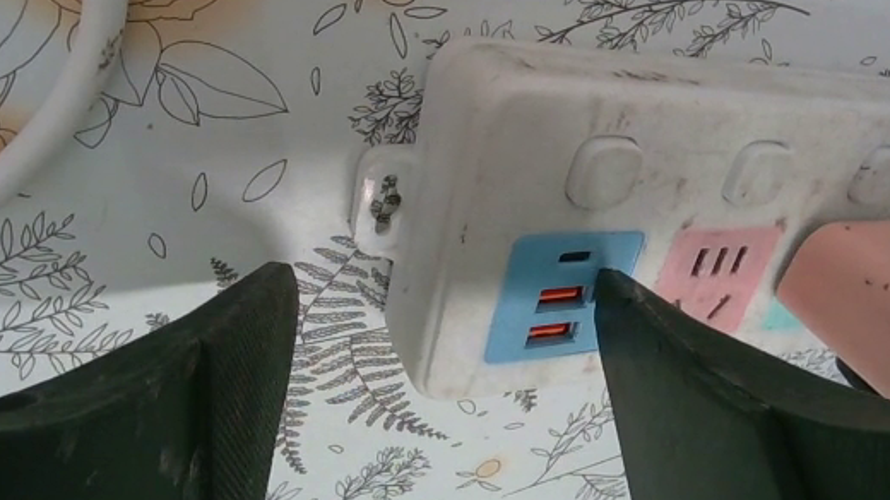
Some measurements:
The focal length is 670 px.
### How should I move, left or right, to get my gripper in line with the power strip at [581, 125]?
Right

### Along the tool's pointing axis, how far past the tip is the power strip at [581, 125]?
1.1 centimeters

